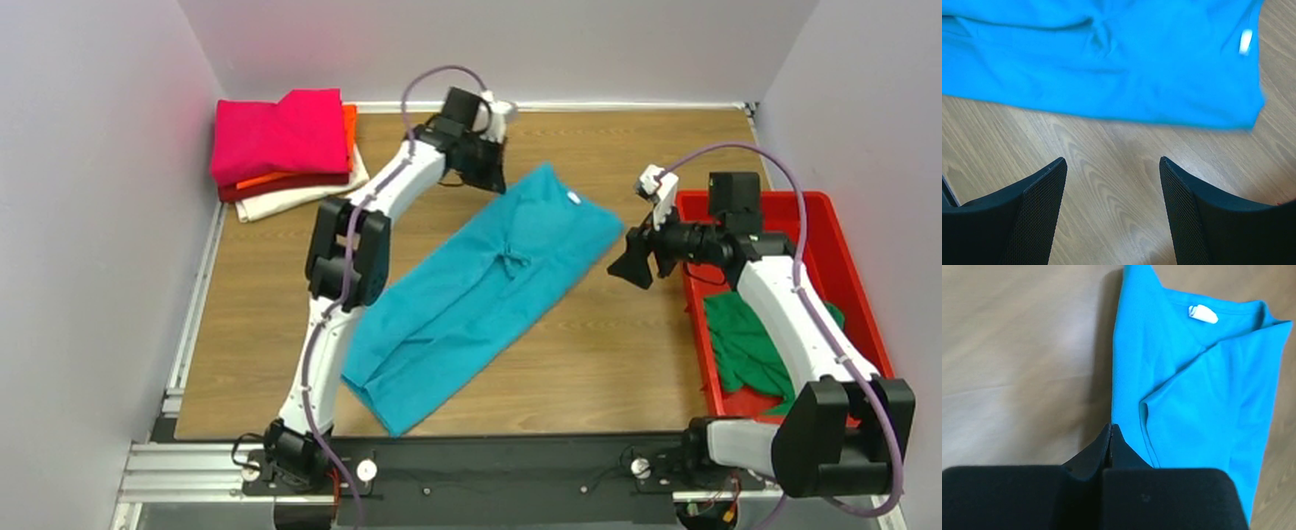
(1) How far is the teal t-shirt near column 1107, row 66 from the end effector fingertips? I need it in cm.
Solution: 19.6 cm
